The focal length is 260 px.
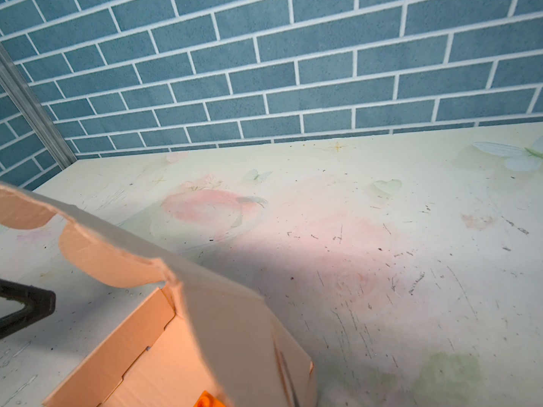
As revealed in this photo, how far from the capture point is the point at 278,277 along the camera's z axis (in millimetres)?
261

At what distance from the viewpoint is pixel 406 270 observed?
24.3 cm

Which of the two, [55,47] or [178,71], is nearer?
[178,71]

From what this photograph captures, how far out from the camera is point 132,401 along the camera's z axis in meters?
0.187

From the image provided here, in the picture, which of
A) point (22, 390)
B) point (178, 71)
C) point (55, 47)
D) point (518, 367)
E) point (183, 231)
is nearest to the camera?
point (518, 367)

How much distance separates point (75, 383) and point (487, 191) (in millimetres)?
435

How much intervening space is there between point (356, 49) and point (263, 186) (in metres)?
0.242

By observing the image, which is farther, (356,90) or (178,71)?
(178,71)

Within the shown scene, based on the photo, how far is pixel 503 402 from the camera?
158mm

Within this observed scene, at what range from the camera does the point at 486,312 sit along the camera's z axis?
20.1 centimetres

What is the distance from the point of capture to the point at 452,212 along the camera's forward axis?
0.292 m

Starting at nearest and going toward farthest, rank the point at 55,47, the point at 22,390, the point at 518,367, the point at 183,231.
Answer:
the point at 518,367 → the point at 22,390 → the point at 183,231 → the point at 55,47

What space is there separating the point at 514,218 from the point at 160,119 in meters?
0.601

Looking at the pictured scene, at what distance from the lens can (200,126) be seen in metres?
0.549

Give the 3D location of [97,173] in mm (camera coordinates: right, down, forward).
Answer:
(-392, -61, 569)

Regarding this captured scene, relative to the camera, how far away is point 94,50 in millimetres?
509

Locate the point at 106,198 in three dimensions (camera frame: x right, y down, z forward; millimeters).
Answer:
(-306, -7, 466)

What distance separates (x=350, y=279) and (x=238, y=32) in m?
0.401

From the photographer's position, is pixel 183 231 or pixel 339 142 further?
pixel 339 142

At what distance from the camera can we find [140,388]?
0.193 meters

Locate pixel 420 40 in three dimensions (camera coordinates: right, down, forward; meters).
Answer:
(0.213, -0.218, 0.388)

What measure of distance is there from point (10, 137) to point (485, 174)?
90.5 centimetres

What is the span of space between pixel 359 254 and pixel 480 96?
337 millimetres
